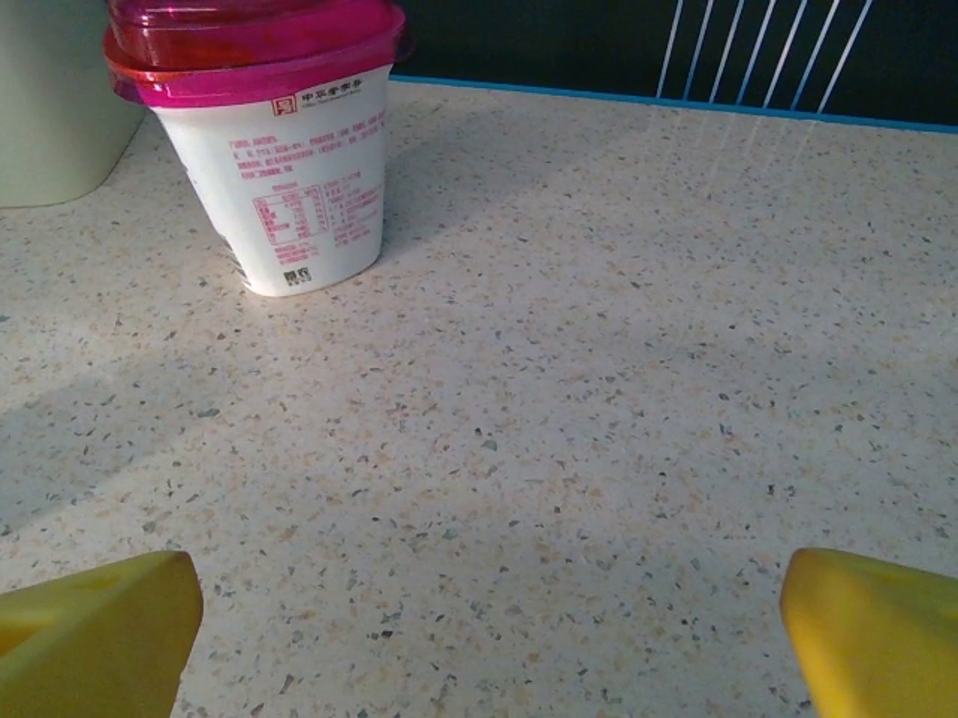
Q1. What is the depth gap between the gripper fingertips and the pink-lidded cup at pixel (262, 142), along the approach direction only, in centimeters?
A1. 13.2 centimeters in the pointing direction.

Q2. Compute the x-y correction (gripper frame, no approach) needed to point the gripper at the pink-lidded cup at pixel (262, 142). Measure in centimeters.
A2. Shift 7.2 centimeters left and 5.3 centimeters up.

